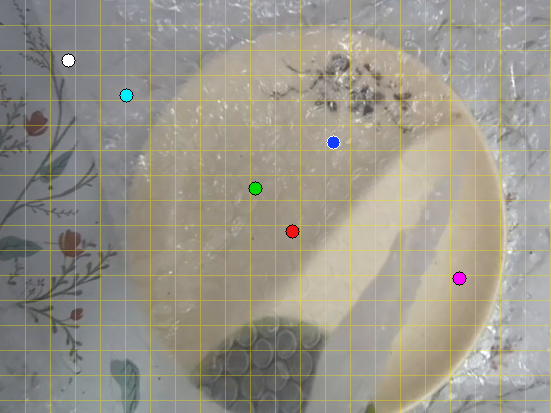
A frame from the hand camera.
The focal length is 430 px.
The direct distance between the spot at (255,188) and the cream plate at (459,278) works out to 3.7 in.
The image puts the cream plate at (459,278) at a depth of 6.8 in.
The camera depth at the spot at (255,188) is 7.4 in.
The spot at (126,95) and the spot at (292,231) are 3.6 in apart.
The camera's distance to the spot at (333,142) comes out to 7.1 in.
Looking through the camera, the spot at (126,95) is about 7.7 in away.
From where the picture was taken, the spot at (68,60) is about 7.9 in away.
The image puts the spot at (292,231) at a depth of 7.3 in.
